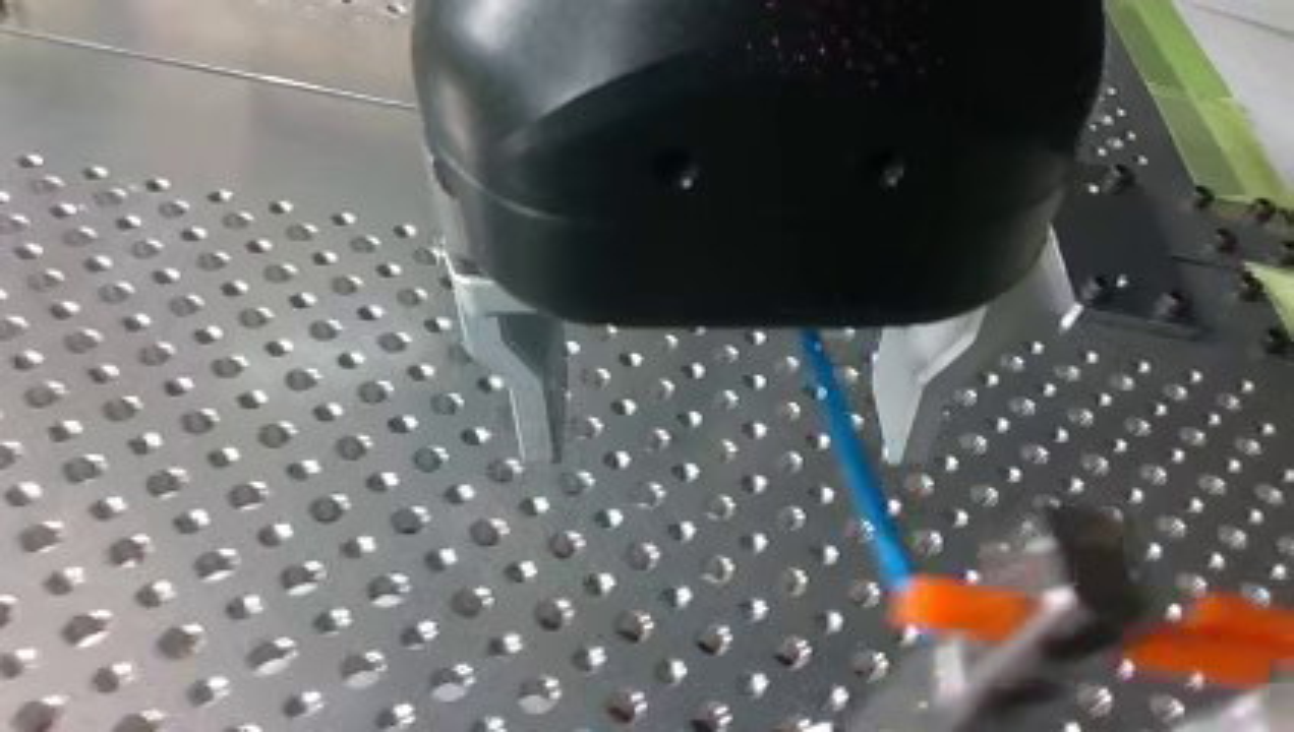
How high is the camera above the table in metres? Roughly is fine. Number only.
0.21

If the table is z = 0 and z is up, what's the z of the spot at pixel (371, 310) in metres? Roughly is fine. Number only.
0.00

